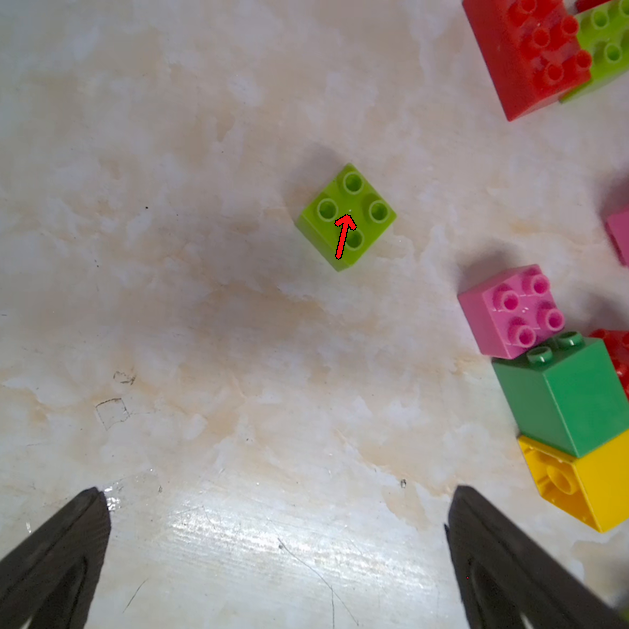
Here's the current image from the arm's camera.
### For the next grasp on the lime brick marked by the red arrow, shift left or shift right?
Right

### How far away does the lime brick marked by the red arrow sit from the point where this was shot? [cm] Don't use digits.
Sixteen centimetres

